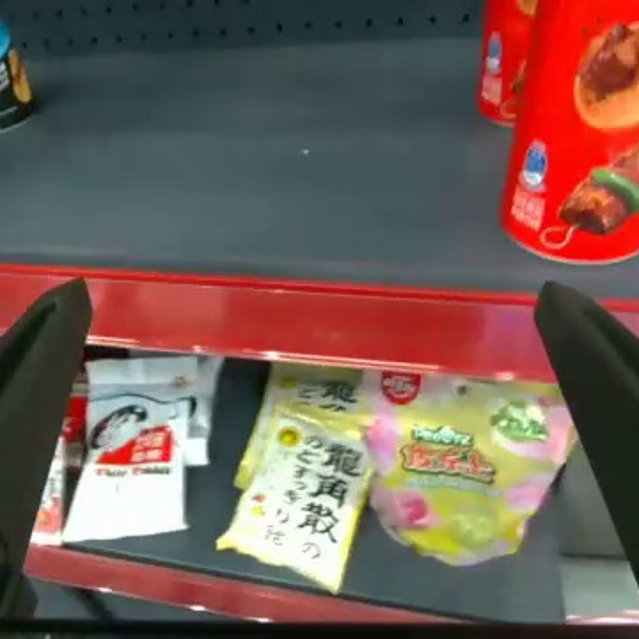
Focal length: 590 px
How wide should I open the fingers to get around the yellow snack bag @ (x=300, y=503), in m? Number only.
0.120
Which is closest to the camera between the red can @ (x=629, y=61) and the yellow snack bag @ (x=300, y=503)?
red can
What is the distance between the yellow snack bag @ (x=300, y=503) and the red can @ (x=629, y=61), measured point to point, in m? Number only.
0.509
